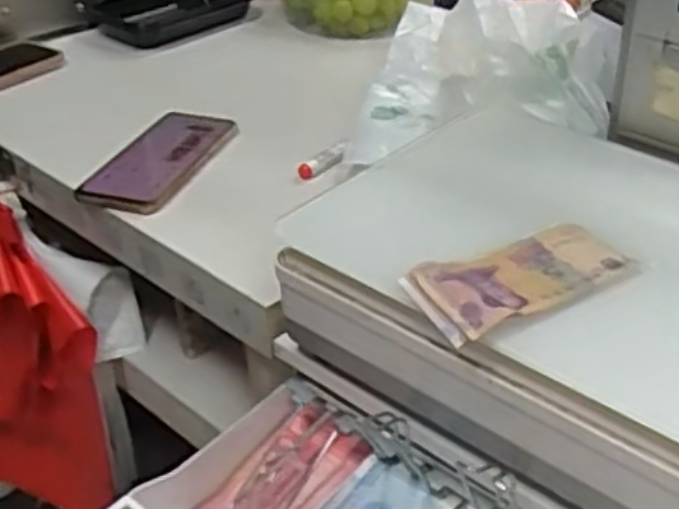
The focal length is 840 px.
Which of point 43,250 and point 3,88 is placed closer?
point 43,250

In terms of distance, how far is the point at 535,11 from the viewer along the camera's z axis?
2.905 ft

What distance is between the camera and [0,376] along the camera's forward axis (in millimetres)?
951

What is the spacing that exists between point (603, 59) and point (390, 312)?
45.7cm

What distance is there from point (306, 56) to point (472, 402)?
2.175 feet

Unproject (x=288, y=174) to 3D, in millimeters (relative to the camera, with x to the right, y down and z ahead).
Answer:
(-44, -73, 775)

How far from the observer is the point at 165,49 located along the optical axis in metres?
1.060

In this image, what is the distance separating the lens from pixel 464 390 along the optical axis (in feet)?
1.617

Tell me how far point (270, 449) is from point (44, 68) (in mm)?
627

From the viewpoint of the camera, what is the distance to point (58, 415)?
36.89 inches

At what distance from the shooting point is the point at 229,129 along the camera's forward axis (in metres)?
0.843

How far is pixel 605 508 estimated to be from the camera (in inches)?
18.33

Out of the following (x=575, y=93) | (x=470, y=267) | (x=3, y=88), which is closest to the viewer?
(x=470, y=267)

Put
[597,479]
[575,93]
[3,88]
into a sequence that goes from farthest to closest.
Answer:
[3,88] > [575,93] > [597,479]

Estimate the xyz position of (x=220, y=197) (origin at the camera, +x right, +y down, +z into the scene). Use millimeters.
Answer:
(-103, -52, 771)

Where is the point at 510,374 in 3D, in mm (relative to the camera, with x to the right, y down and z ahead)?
(93, 65, 457)

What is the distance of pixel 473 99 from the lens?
2.325 ft

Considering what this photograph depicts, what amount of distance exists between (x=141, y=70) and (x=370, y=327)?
657mm

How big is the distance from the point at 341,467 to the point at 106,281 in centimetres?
35.2

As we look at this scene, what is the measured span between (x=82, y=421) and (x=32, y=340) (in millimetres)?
101

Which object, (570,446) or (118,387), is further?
(118,387)

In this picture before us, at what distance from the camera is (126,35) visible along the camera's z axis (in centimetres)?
105.0

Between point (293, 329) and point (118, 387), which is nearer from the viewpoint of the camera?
point (293, 329)
